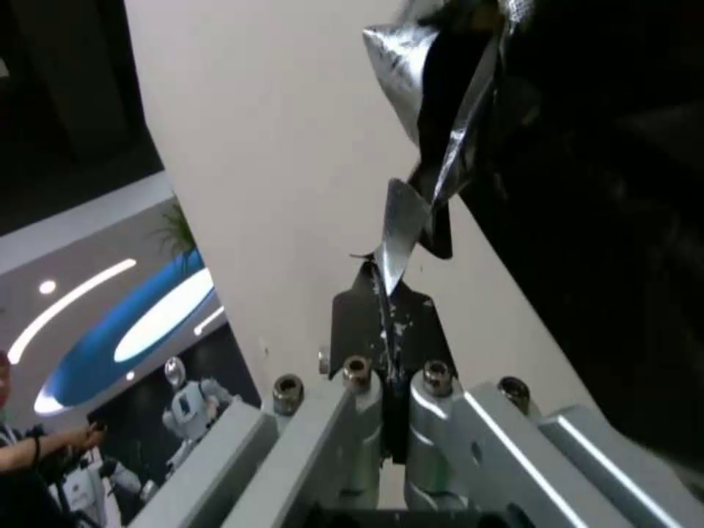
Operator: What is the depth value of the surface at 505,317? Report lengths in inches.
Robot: Approximately 16.1 inches
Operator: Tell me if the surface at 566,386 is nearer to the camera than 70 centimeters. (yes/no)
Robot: Yes
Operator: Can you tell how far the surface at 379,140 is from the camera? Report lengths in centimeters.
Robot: Approximately 46.4 centimeters
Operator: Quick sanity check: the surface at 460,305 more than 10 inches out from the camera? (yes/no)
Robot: Yes
